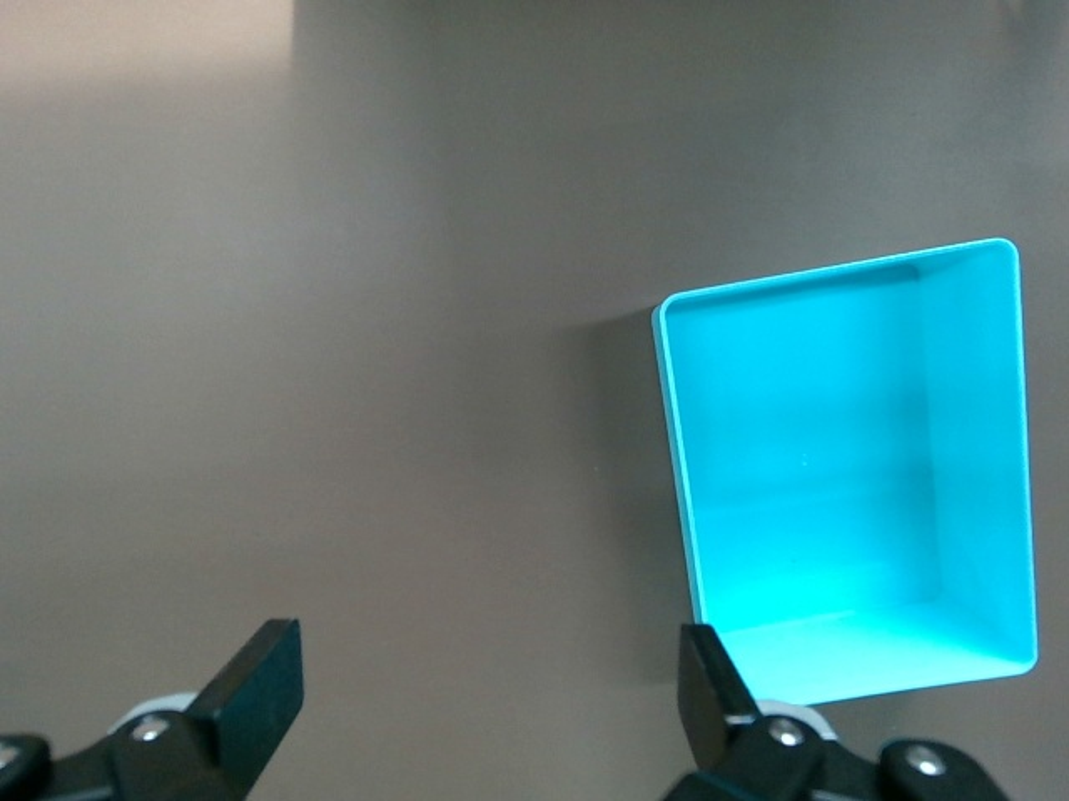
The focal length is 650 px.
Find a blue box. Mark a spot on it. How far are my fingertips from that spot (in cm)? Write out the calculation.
Where the fingertips would meet: at (496, 638), depth: about 16.4 cm
Blue box: at (844, 401), depth: about 55.0 cm
Forward = object depth - fingertip depth = 55.0 - 16.4 = 38.6 cm
Right of the fingertips: about 27.2 cm
Down from the fingertips: about -6.1 cm
Distance = sqrt(forward^2 + right^2 + down^2) = sqrt(38.6^2 + 27.2^2 + (-6.1)^2) = 47.6 cm
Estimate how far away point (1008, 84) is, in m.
0.504
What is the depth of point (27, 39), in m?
0.512
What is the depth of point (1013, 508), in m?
0.469
